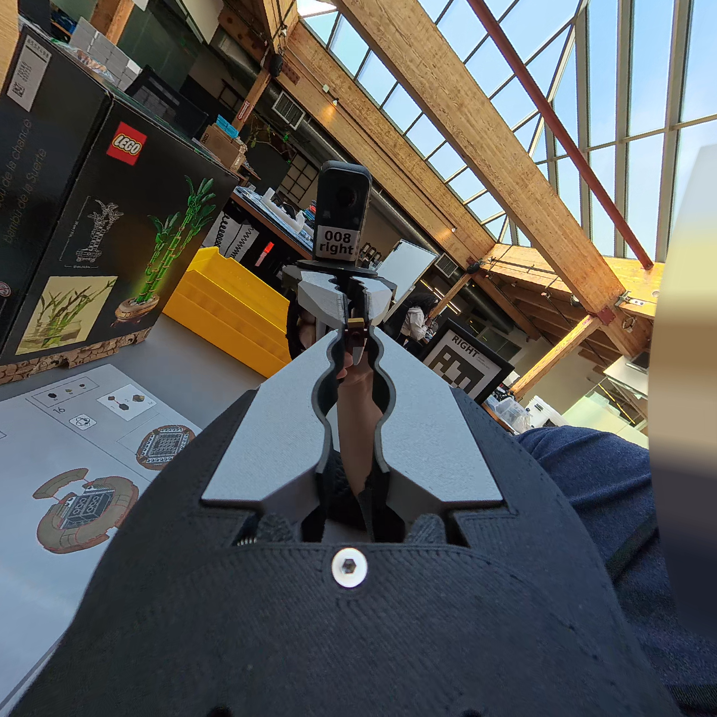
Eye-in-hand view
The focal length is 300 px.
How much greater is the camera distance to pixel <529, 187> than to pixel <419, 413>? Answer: Just about 4.14 m.
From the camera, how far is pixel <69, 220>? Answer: Pixel <69, 220> sits about 0.22 m away.
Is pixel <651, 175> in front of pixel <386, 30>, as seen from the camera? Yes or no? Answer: no
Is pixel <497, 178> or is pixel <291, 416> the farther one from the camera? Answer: Pixel <497, 178> is further.
